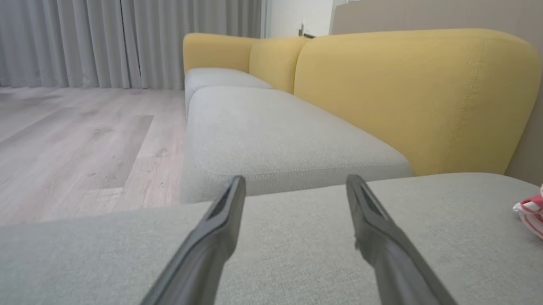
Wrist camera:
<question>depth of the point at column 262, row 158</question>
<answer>54.6 centimeters</answer>
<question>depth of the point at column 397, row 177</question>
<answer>60.8 centimeters</answer>
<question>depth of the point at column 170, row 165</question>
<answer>128.4 centimeters</answer>
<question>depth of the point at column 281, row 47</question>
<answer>176.2 centimeters</answer>
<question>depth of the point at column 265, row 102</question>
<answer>103.0 centimeters</answer>
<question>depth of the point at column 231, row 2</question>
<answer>318.9 centimeters</answer>
